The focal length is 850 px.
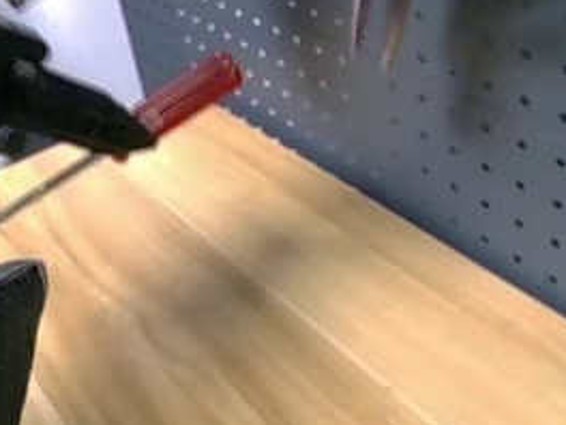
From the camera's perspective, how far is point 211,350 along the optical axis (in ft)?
1.492

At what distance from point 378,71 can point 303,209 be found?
100 millimetres

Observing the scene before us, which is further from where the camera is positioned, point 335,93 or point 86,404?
point 335,93

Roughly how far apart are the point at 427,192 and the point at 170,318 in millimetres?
178

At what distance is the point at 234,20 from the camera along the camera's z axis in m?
0.639

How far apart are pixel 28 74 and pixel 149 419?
7.02 inches

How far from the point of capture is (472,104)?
45.7 centimetres

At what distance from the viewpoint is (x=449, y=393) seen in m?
0.408

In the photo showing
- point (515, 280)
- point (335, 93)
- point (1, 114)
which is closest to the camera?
point (1, 114)

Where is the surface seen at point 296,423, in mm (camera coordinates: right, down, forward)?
(7, 102, 406)

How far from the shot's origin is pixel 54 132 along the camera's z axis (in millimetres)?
409

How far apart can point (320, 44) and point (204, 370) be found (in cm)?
23.4

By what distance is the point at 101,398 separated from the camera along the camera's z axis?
17.19 inches

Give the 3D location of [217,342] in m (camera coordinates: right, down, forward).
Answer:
(-0.035, 0.071, 0.459)

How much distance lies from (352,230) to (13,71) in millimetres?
230

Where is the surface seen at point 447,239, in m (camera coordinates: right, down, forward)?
(0.101, 0.016, 0.520)

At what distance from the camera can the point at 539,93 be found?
1.354 feet

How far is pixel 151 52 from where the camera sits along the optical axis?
818 millimetres

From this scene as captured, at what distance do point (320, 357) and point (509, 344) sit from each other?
95mm

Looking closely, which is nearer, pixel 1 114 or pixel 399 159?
pixel 1 114

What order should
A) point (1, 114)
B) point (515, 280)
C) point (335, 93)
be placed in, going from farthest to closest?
1. point (335, 93)
2. point (515, 280)
3. point (1, 114)

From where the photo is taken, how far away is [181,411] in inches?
16.62

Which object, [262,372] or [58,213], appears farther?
[58,213]
